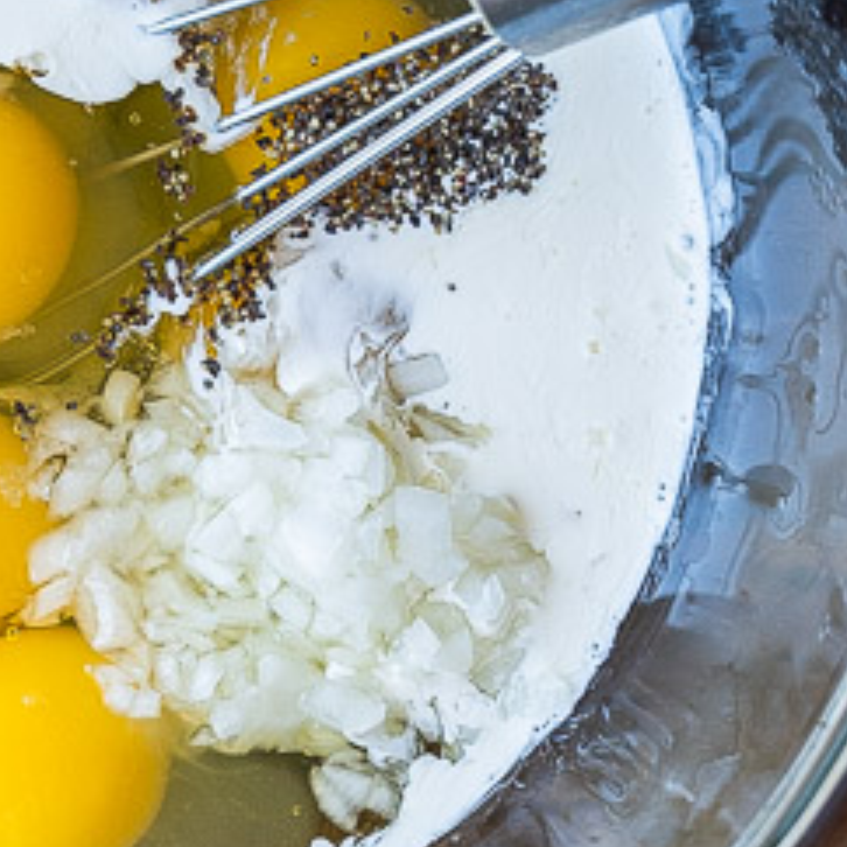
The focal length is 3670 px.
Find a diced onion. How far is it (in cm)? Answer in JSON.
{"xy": [288, 558], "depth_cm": 53.8}
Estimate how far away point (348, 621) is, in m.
0.538
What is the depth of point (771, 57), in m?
0.557
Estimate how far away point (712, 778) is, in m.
0.541
